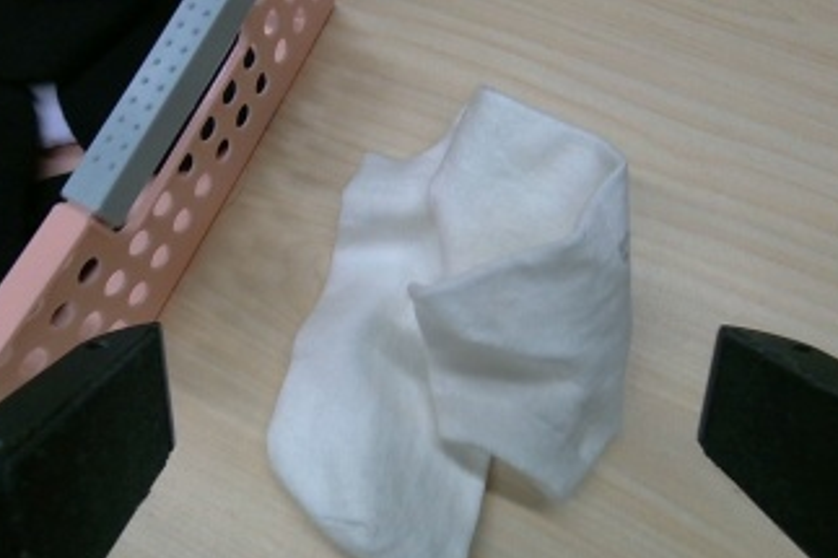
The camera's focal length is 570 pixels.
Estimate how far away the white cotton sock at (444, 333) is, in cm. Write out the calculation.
Physical size ≈ 10.9 cm
Edges: (322, 293), (620, 391)
Size in the image = √((620 - 322)² + (391 - 293)²) = 314 px
Depth = focal length × physical size / size in the image = 570 × 10.9 / 314 = 19.8 cm
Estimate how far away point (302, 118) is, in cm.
22.9
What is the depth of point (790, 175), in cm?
20.8
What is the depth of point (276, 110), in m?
0.231
